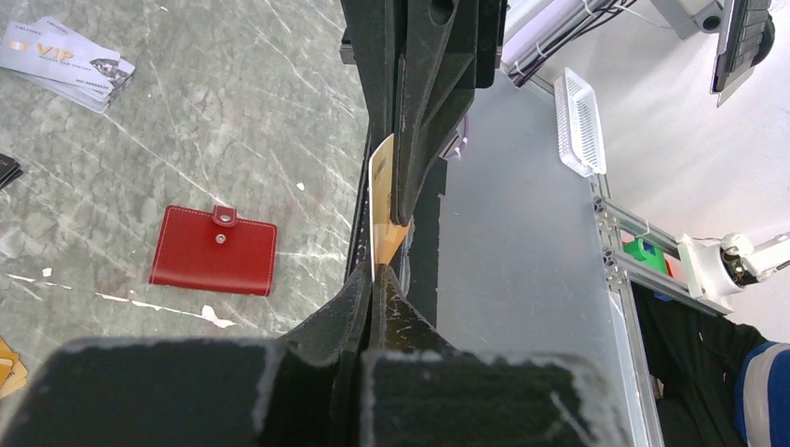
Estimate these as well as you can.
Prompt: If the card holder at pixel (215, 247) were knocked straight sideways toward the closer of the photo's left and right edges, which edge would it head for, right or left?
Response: Left

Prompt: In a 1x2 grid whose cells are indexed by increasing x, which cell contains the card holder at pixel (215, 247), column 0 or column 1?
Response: Column 0

